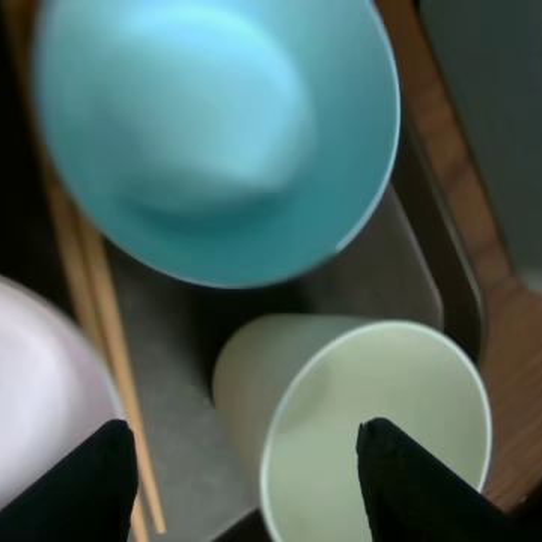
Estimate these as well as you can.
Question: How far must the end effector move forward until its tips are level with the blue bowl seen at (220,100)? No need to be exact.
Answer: The blue bowl seen at (220,100) is 13 cm ahead.

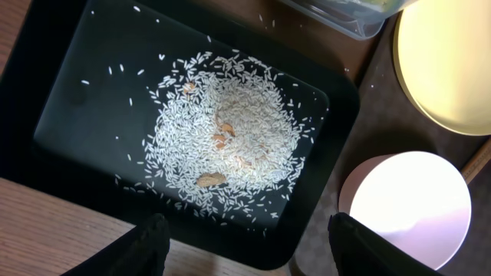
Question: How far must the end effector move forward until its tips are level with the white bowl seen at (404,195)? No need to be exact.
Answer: The white bowl seen at (404,195) is 15 cm ahead.

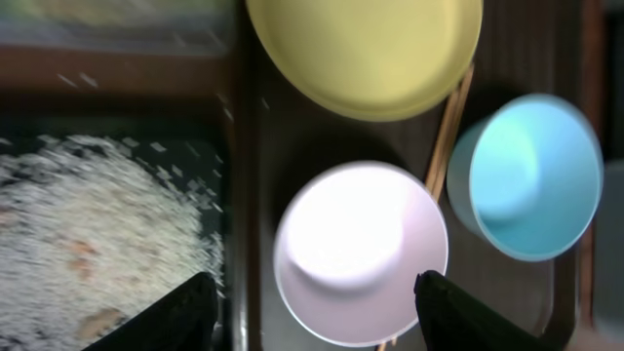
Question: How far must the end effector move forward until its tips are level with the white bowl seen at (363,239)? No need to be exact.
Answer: The white bowl seen at (363,239) is 14 cm ahead.

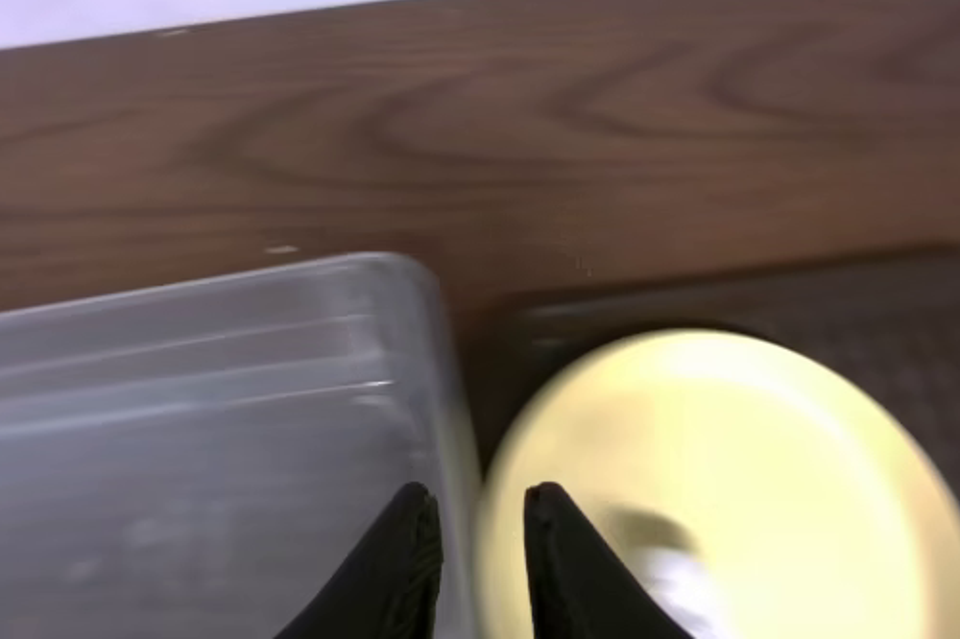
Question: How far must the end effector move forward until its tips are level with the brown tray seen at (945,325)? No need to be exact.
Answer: The brown tray seen at (945,325) is 19 cm ahead.

